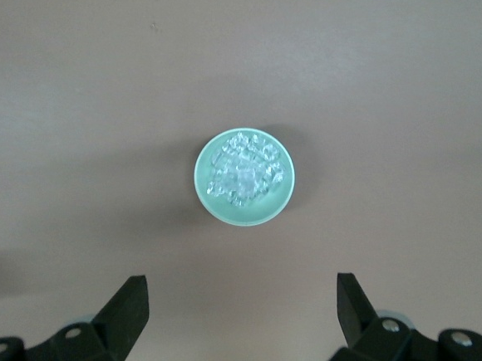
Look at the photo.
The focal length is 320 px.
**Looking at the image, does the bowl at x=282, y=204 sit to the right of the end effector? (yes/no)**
Yes

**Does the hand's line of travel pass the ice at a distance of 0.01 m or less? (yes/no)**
No

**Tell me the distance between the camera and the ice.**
0.455 m

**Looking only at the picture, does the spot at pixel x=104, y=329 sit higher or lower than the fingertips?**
Lower

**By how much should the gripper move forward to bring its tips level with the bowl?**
0.273 m

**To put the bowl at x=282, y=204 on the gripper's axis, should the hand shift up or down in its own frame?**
Down

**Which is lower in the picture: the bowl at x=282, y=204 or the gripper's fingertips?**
The gripper's fingertips

